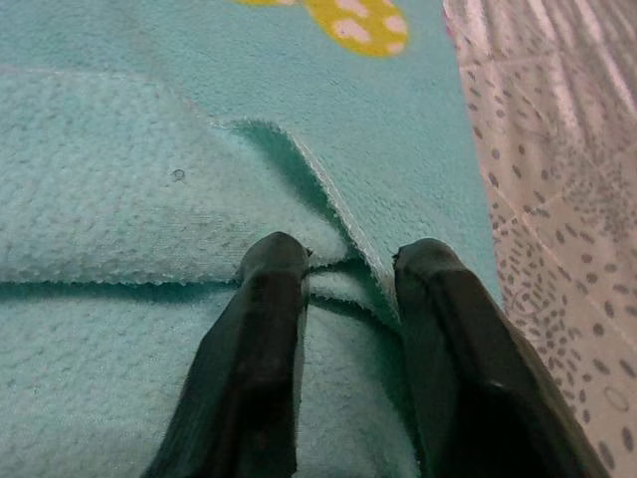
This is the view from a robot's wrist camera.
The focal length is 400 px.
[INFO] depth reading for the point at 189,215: 0.092m.
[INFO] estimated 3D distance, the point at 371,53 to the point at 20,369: 0.183m.
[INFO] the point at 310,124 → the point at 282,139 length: 0.033m.
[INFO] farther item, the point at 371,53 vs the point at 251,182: The point at 371,53.
